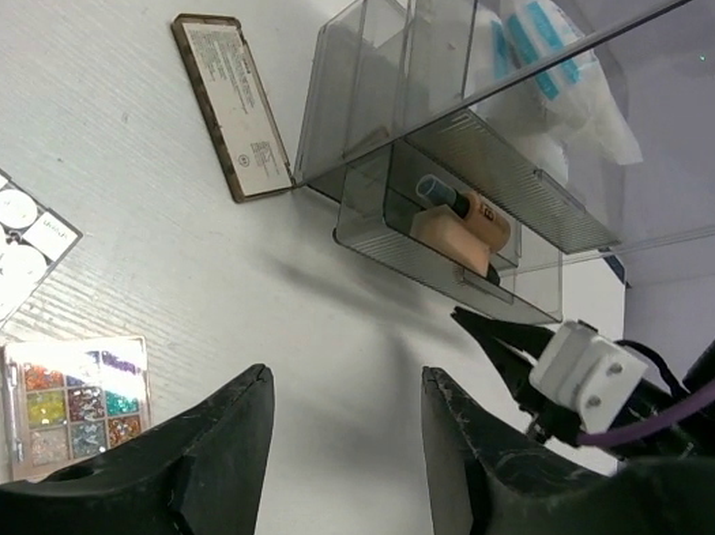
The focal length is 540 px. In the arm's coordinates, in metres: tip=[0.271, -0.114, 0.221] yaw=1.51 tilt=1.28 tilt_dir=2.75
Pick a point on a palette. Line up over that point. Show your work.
Palette: at (78, 394)
Where the gripper would land: (78, 411)
Error right in the picture ~ -0.001 m
Error up in the picture ~ 0.009 m
Picture right, in the arm's axes = (cos(yaw), sin(yaw)) = (cos(1.51), sin(1.51)) = (0.061, 0.998)
Picture up, in the arm's axes = (-sin(yaw), cos(yaw)) = (-0.998, 0.061)
Move = error right * picture right + error up * picture up = -0.001 * (0.061, 0.998) + 0.009 * (-0.998, 0.061) = (-0.009, 0.000) m
Target = tip + move = (0.271, -0.114) + (-0.009, 0.000) = (0.262, -0.114) m
Length of the move = sqrt((-0.009)**2 + 0.000**2) = 0.009 m
Already lined up (within 0.02 m)? 0.009 < 0.02, so yes
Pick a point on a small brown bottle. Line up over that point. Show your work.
Small brown bottle: at (482, 221)
Where the gripper would land: (78, 411)
Error right in the picture ~ 0.252 m
Error up in the picture ~ 0.162 m
Picture right, in the arm's axes = (cos(yaw), sin(yaw)) = (cos(1.51), sin(1.51)) = (0.061, 0.998)
Picture up, in the arm's axes = (-sin(yaw), cos(yaw)) = (-0.998, 0.061)
Move = error right * picture right + error up * picture up = 0.252 * (0.061, 0.998) + 0.162 * (-0.998, 0.061) = (-0.146, 0.261) m
Target = tip + move = (0.271, -0.114) + (-0.146, 0.261) = (0.125, 0.147) m
Length of the move = sqrt((-0.146)**2 + 0.261**2) = 0.299 m
Already lined up (within 0.02 m)? 0.299 >= 0.02, so no
